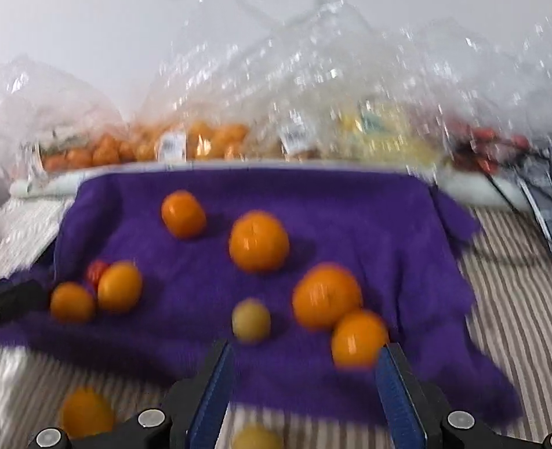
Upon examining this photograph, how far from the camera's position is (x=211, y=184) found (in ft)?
1.145

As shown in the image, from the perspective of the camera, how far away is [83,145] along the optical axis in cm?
46.9

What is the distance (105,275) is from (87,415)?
0.110 metres

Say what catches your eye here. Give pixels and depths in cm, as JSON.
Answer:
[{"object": "yellow fruit", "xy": [258, 444], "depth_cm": 14.9}, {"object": "orange", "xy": [86, 413], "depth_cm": 16.0}]

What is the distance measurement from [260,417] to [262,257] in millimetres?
109

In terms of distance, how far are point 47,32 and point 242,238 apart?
52.1cm

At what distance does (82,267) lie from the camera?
292 mm

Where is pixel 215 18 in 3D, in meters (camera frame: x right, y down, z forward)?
(-0.073, -0.238, 0.359)

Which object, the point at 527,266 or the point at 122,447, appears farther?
the point at 527,266

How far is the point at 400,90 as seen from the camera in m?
0.342

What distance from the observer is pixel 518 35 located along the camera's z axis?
1.150 ft

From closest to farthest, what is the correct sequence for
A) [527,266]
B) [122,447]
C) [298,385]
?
[122,447] < [298,385] < [527,266]

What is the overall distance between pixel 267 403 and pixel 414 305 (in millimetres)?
109

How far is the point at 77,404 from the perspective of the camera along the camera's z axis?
0.163m

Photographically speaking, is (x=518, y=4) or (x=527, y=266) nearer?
(x=527, y=266)

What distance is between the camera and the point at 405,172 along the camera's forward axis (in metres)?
0.302

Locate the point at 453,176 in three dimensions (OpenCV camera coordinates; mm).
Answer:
(167, -49, 308)

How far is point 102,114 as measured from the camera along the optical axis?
0.471 metres
